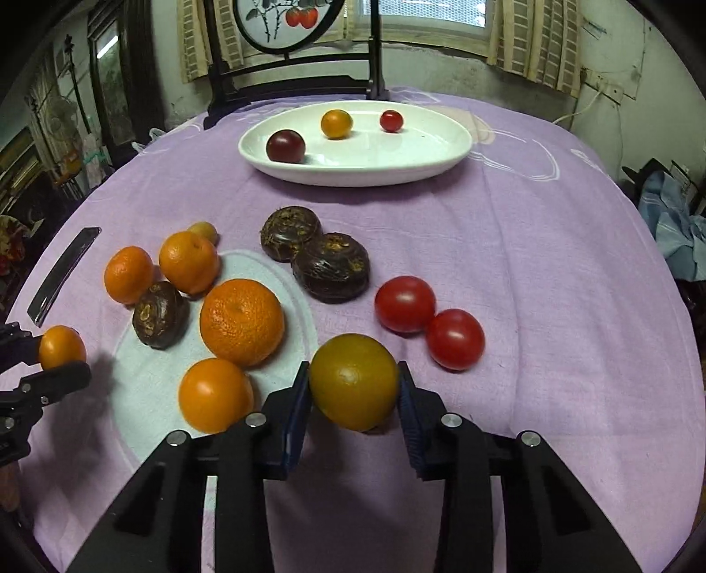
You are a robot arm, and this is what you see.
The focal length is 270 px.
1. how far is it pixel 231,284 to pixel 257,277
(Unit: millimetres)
45
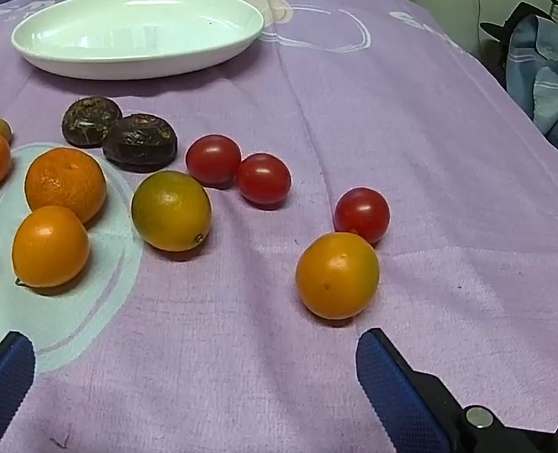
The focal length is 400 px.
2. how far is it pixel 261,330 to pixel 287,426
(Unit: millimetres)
45
